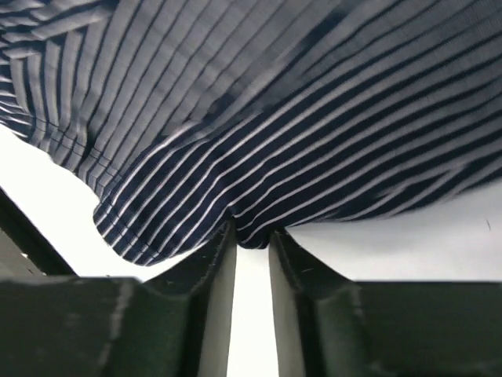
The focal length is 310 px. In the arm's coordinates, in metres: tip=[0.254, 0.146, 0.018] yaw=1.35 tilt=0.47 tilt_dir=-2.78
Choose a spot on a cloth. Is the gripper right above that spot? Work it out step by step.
Cloth: at (265, 114)
Spot straight below the gripper: (254, 220)
Gap right in the image ≈ 0.004 m
Gap up in the image ≈ 0.053 m
Image right, in the arm's axes = (cos(yaw), sin(yaw)) = (cos(1.35), sin(1.35)) = (0.219, 0.976)
Image up, in the arm's axes = (-sin(yaw), cos(yaw)) = (-0.976, 0.219)
Move = gap right × image right + gap up × image up = 0.004 × (0.219, 0.976) + 0.053 × (-0.976, 0.219) = (-0.051, 0.016) m
Goal = tip + move = (0.254, 0.146) + (-0.051, 0.016) = (0.203, 0.162) m
Length of the move = √((-0.051)² + 0.016²) = 0.053 m
Lined up (within 0.02 m)? 0.053 ≥ 0.02, so no
